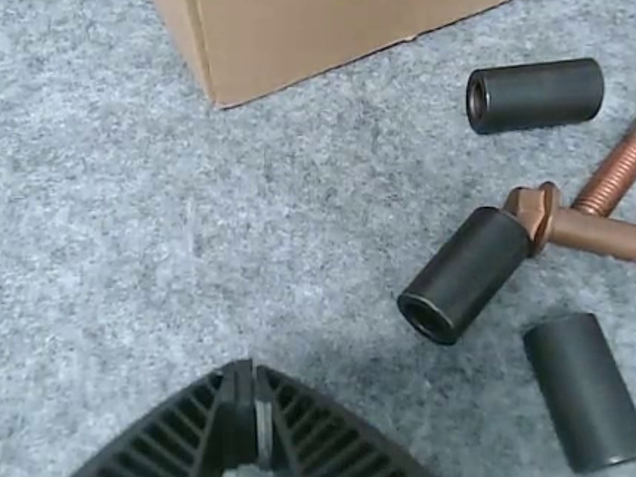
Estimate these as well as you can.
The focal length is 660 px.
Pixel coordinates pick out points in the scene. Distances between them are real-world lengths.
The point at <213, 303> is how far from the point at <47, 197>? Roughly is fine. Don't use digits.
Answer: six centimetres
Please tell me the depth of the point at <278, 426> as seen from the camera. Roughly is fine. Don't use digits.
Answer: eleven centimetres
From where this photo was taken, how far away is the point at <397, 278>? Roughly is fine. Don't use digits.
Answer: eighteen centimetres
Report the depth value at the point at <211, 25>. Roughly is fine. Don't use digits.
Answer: seventeen centimetres
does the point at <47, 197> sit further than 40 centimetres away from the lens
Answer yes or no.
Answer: no
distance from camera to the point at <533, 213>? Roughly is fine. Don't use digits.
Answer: seventeen centimetres
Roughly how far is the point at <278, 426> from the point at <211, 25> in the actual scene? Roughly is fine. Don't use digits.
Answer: ten centimetres
